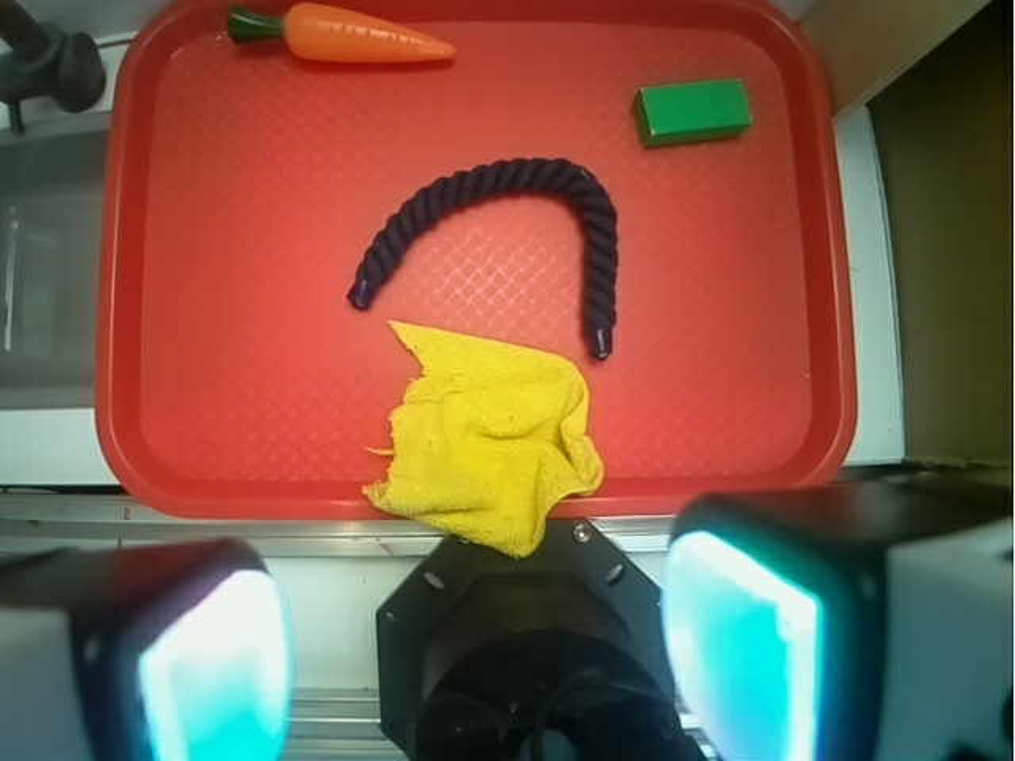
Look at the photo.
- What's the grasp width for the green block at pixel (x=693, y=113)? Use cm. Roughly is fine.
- 3 centimeters
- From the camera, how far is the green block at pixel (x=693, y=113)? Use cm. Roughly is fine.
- 29 centimeters
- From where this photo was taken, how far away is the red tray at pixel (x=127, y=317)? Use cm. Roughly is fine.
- 29 centimeters
